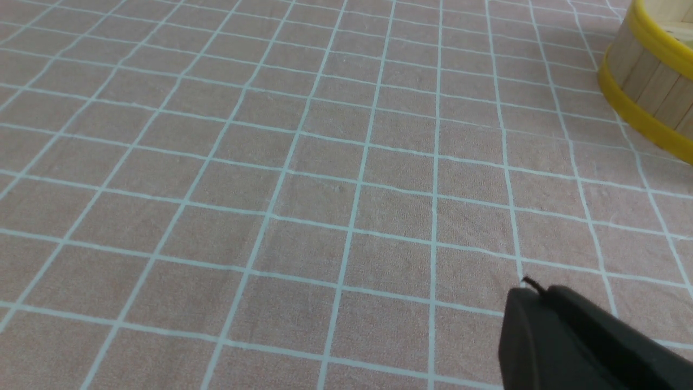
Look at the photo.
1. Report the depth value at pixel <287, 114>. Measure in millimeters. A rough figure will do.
347
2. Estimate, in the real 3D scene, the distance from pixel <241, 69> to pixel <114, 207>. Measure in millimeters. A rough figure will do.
163
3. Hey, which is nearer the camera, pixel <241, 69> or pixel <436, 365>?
pixel <436, 365>
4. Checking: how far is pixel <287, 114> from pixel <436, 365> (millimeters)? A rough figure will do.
202
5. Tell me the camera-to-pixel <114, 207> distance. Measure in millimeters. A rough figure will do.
266
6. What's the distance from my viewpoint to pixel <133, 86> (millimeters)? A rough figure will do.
347
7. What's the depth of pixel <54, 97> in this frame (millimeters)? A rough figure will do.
328
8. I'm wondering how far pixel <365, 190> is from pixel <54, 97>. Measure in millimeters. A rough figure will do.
218
